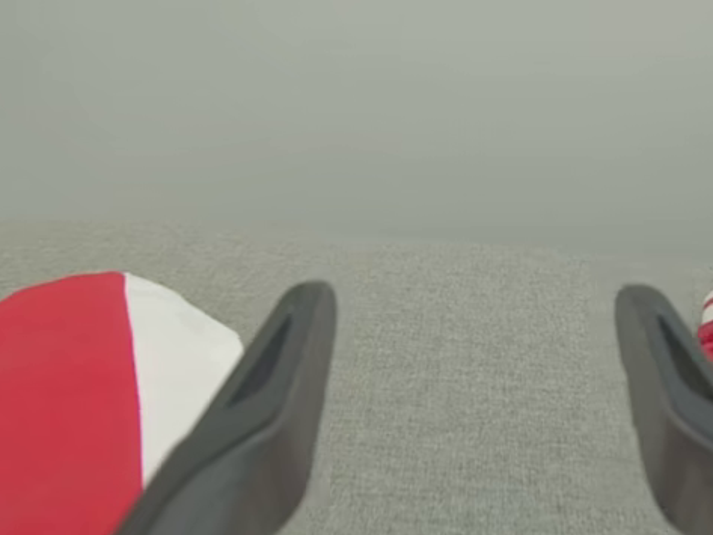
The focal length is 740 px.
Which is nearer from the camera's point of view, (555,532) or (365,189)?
(555,532)

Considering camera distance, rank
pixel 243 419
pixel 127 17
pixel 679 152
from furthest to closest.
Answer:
pixel 127 17, pixel 679 152, pixel 243 419

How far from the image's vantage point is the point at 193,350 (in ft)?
0.873

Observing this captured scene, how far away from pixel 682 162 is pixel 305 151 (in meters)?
0.346

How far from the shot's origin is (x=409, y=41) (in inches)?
24.76

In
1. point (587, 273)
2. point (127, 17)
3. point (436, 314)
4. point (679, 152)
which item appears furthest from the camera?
point (127, 17)

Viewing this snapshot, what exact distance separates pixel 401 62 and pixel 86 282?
16.31 inches

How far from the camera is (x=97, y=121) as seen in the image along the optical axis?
0.738 metres

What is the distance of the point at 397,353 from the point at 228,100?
0.452m

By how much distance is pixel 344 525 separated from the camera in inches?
9.04

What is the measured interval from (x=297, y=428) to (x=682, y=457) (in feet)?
0.144

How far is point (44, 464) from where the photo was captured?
0.224m

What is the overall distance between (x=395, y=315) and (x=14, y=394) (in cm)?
14.9

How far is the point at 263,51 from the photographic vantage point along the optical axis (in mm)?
665

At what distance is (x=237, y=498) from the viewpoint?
7.7 centimetres

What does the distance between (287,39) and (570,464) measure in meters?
0.506

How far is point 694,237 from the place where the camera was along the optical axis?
2.126ft

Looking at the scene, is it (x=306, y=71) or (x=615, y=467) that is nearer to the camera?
(x=615, y=467)

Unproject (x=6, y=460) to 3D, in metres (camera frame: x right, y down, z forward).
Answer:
(-0.096, 0.054, 0.225)

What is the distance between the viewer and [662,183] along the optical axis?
0.634m

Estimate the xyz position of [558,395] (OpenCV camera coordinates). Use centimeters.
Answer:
(7.7, 5.0, 27.6)

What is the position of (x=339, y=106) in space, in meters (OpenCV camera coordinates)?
(-0.014, -0.144, 0.674)

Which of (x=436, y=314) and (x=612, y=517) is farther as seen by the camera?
(x=436, y=314)
